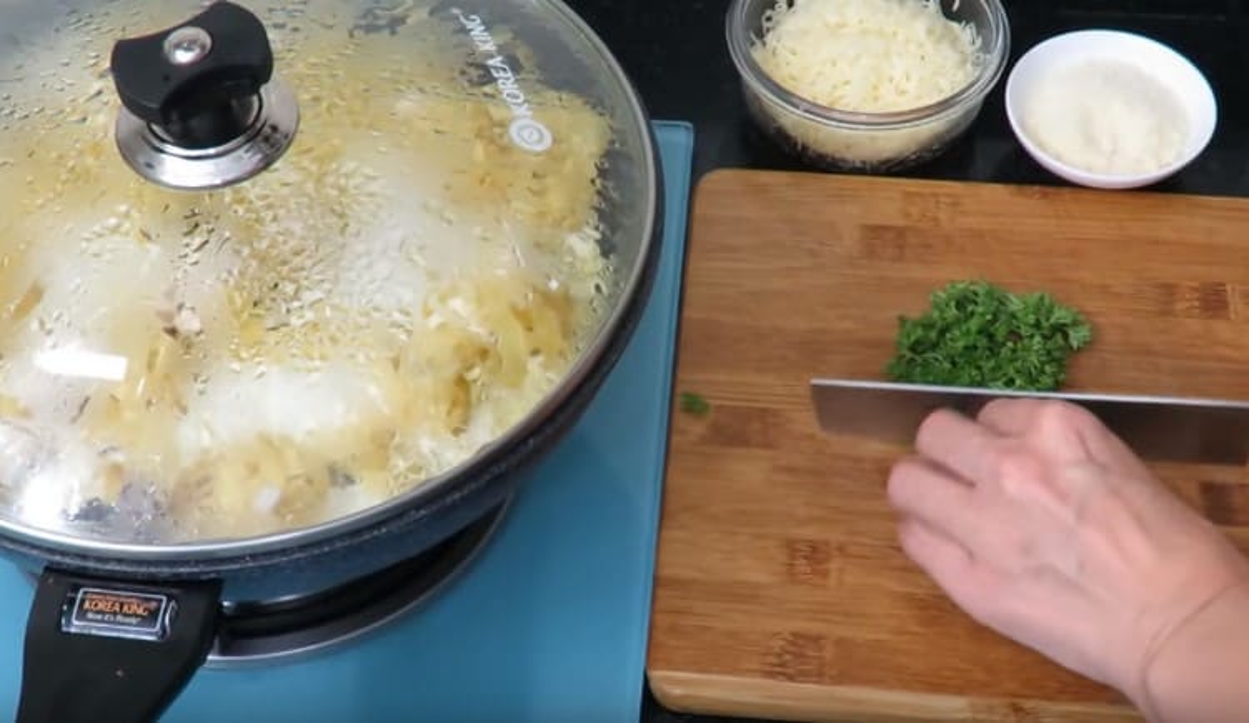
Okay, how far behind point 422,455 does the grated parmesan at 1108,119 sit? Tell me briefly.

0.233m more distance.

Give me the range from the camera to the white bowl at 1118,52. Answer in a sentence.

The camera is 0.947m from the white bowl at 1118,52.

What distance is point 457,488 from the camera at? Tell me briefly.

Depth: 0.679m.

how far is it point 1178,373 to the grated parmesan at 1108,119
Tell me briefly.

Approximately 0.131m.

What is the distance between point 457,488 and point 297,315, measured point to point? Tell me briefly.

Close to 0.079m.

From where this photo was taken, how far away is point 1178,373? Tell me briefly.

Roughly 0.857m from the viewpoint.

